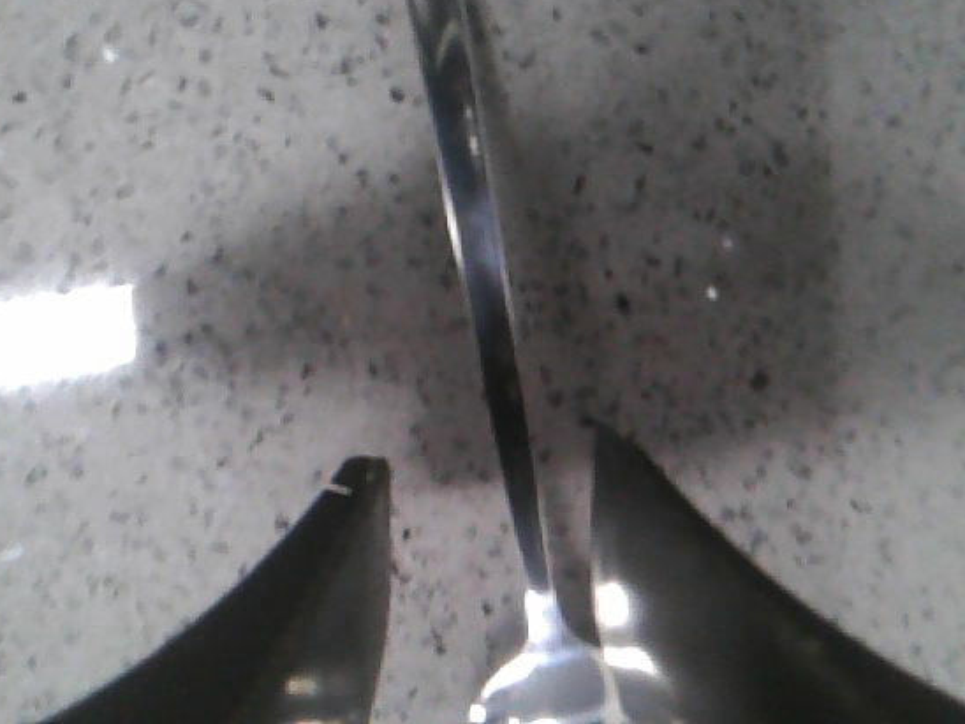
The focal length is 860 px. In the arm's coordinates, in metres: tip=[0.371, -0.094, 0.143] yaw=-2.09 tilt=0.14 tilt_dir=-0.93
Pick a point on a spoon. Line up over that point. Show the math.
Spoon: pixel (559, 680)
Going straight down, the gripper lands at: (490, 433)
Gap right in the image ≈ 0.011 m
Gap up in the image ≈ -0.050 m
Image right, in the arm's axes = (cos(yaw), sin(yaw)) = (cos(-2.09), sin(-2.09)) = (-0.496, -0.868)
Image up, in the arm's axes = (-sin(yaw), cos(yaw)) = (0.868, -0.496)
Move = gap right × image right + gap up × image up = 0.011 × (-0.496, -0.868) + (-0.050) × (0.868, -0.496) = (-0.049, 0.015) m
Goal = tip + move = (0.371, -0.094) + (-0.049, 0.015) = (0.322, -0.079) m
Length of the move = √((-0.049)² + 0.015²) = 0.051 m
Lined up already (within 0.02 m)? 0.051 ≥ 0.02, so no
